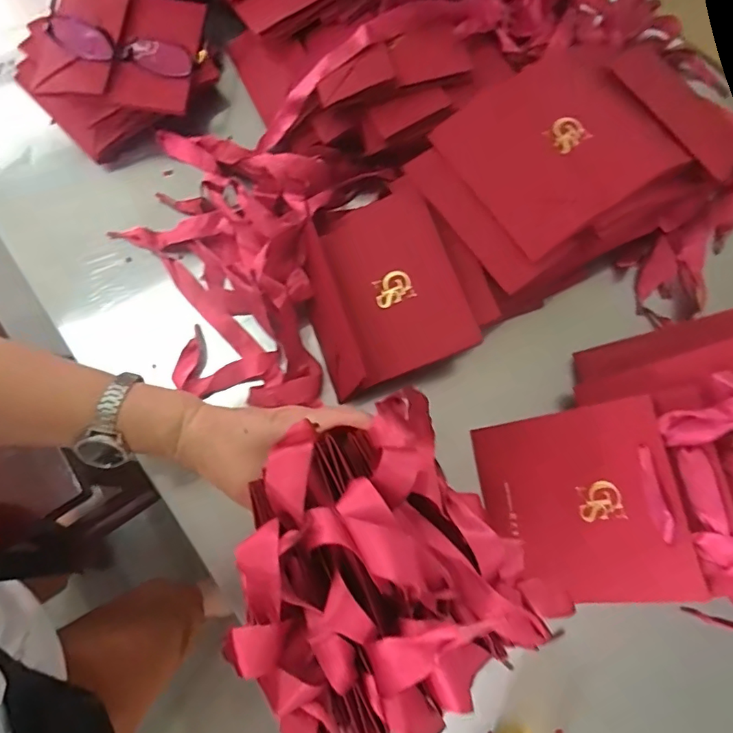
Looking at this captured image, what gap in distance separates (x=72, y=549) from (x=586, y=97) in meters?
1.070

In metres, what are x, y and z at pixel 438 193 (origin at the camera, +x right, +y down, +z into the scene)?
(0.060, -0.144, 0.415)

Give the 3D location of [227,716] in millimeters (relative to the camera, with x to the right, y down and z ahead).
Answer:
(-291, 731, 1031)

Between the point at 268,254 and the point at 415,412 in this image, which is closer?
the point at 415,412

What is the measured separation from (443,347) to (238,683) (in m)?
1.016

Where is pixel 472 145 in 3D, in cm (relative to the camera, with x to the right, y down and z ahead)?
(8.7, -18.2, 41.0)

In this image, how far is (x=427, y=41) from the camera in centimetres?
46.8

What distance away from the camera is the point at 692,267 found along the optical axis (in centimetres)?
47.5

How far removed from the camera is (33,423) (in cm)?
30.2

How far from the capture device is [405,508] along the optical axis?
27.7 cm

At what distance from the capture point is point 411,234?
0.420 m

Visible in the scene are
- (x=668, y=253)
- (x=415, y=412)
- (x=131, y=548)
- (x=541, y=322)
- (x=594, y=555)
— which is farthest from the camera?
(x=131, y=548)

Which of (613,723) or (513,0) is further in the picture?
(513,0)

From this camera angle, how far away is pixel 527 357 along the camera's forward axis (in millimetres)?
511

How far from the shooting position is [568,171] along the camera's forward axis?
40.1cm

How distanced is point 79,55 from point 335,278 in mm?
326

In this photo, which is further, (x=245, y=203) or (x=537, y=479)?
(x=245, y=203)

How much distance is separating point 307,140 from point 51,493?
0.571 meters

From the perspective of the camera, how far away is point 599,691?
39.8cm

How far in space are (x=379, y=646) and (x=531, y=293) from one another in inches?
12.59

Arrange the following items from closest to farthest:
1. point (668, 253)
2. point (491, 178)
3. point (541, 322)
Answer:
1. point (491, 178)
2. point (668, 253)
3. point (541, 322)

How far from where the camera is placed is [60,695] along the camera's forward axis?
1.222 feet

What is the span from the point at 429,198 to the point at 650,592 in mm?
338
